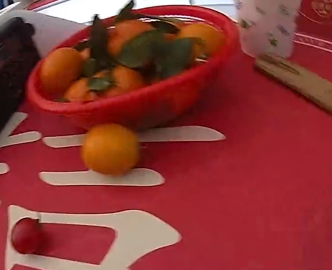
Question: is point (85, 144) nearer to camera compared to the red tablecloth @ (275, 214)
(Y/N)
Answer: N.

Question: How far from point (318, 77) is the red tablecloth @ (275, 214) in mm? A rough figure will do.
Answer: 135

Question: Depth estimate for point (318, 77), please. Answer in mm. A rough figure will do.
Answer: 213

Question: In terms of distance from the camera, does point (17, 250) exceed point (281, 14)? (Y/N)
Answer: N.

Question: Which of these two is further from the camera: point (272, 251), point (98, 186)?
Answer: point (98, 186)

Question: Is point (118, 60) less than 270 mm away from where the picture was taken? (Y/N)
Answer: Y.

